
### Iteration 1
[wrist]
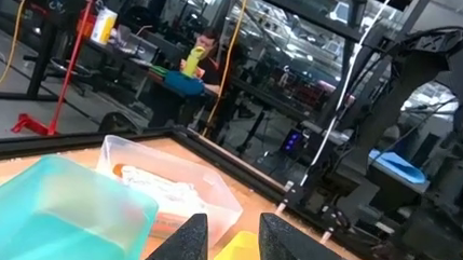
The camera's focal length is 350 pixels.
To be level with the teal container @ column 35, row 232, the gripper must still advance 207 millimeters.

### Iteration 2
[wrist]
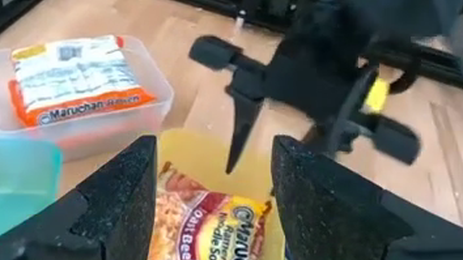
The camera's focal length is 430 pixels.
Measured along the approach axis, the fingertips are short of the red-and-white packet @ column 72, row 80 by 312 millimeters.

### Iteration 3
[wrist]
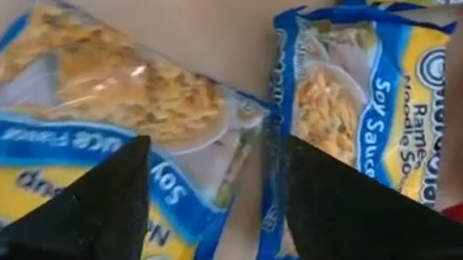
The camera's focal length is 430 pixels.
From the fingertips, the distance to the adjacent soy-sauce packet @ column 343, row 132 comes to 135 millimeters.
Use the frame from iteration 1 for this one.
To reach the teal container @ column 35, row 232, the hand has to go left.
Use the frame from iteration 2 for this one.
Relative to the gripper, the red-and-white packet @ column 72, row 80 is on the left.
